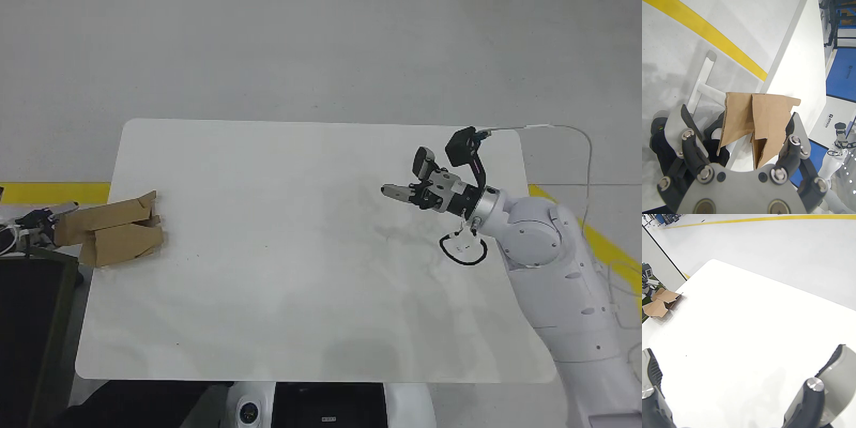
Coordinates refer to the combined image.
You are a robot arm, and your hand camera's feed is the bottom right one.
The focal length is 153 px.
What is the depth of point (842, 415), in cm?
20.9
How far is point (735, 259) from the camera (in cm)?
189.7
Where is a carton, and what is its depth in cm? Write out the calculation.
Location: (660, 304)
Endpoints: (648, 315), (671, 291)
Size in pixels = sqrt((671 - 648)**2 + (315 - 291)**2) = 33 px
Actual size ~ 13.4 cm
Distance = focal length * actual size / size in pixels = 153 * 13.4 / 33 = 62.1 cm
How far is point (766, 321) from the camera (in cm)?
36.6
